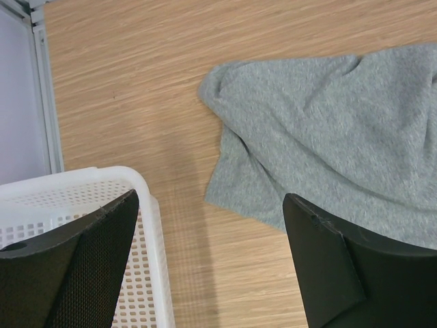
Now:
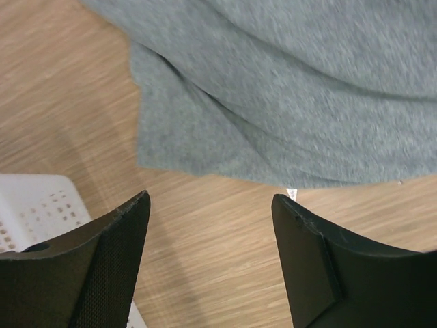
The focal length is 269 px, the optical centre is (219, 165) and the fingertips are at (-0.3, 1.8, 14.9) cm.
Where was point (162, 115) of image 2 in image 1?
[230, 172]
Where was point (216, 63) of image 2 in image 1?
[273, 151]
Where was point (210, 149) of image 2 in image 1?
[256, 201]
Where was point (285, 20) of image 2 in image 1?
[318, 137]
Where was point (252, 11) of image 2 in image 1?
[300, 128]
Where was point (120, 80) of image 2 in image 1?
[209, 146]
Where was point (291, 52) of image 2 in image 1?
[319, 155]
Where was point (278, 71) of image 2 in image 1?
[309, 164]
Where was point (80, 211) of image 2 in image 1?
[157, 224]
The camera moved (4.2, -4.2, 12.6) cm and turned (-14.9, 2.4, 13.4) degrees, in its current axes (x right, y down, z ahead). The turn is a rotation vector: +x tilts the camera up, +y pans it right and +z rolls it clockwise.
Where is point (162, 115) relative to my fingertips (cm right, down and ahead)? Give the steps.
Same point in image 1: (230, 172)
Lens distortion: small
Without the rotation = (230, 172) rotated by (14.9, -2.4, -13.4) degrees = (212, 100)
Parallax in x = 212 - 162 = 50 px
Pixels from centre = 212 - 219 = -7 px
Depth = (focal length · move right - pixels from centre · move ahead) / parallax = (269 · 4.2 - (-7) · 12.6) / 50 = (1129.8 - (-88.2)) / 50 = 1218 / 50 = 24.4 cm
Right of the camera = (x - centre x) · depth / focal length = (162 - 219) · 24.4 / 269 = -5.2 cm
Down from the camera = (y - centre y) · depth / focal length = (115 - 165) · 24.4 / 269 = -4.5 cm
From the fingertips = (right, down, depth) - fingertips = (-5.2, -4.5, 24.4) - (-0.3, 1.8, 14.9) = (-4.9, -6.3, 9.5) cm
Between the fingers? no
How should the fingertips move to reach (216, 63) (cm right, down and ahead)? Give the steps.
Same point in image 1: (273, 151)
Lens distortion: small
Without the rotation = (273, 151) rotated by (14.9, -2.4, -13.4) degrees = (251, 68)
Parallax in x = 251 - 216 = 35 px
Pixels from centre = 251 - 219 = 32 px
Depth = (focal length · move right - pixels from centre · move ahead) / parallax = (269 · 4.2 - 32 · 12.6) / 35 = (1129.8 - 403.2) / 35 = 726.6 / 35 = 20.8 cm
Right of the camera = (x - centre x) · depth / focal length = (216 - 219) · 20.8 / 269 = -0.2 cm
Down from the camera = (y - centre y) · depth / focal length = (63 - 165) · 20.8 / 269 = -7.9 cm
From the fingertips = (right, down, depth) - fingertips = (-0.2, -7.9, 20.8) - (-0.3, 1.8, 14.9) = (0.1, -9.7, 5.9) cm
Between the fingers? no
